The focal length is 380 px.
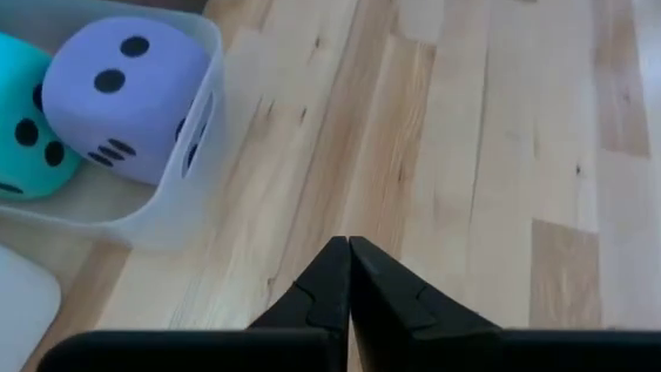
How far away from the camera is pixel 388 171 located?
0.287m

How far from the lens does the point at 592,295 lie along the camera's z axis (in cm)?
25.5

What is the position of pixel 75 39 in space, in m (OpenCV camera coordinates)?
(-0.149, -0.086, 0.215)

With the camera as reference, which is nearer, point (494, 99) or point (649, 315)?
point (649, 315)

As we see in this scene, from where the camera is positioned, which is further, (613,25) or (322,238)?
(613,25)

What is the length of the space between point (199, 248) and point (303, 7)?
0.240m

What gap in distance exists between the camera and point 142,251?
0.252 m

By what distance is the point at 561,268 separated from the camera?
0.860 ft

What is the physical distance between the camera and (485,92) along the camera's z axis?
32.2 centimetres

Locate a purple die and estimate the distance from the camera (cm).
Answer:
(127, 90), 20.3 cm

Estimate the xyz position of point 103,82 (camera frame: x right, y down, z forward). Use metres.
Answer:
(-0.125, -0.057, 0.204)

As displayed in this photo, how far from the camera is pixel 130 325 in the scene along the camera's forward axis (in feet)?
0.761

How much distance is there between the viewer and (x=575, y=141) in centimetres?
30.6

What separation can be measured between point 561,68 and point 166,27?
0.321 m

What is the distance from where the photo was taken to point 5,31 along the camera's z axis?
0.275 meters

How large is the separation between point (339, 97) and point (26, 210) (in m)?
0.246

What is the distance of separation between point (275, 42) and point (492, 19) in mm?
203

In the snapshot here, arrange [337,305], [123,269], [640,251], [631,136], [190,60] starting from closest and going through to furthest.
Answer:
[337,305] → [190,60] → [123,269] → [640,251] → [631,136]
